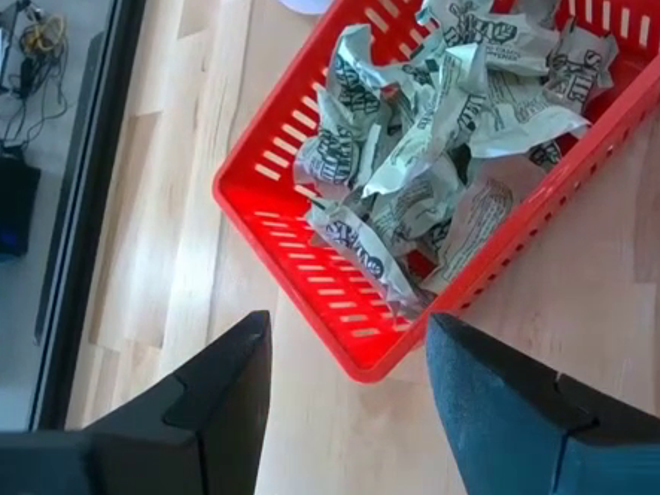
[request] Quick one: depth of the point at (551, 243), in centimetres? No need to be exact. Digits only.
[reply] 18
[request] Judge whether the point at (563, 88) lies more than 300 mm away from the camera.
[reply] no
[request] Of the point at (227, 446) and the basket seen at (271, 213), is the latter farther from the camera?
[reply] yes
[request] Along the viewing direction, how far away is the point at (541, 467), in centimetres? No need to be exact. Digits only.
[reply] 6
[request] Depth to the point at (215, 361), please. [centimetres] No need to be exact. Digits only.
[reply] 8
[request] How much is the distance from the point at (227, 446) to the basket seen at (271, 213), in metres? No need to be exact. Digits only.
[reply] 0.15
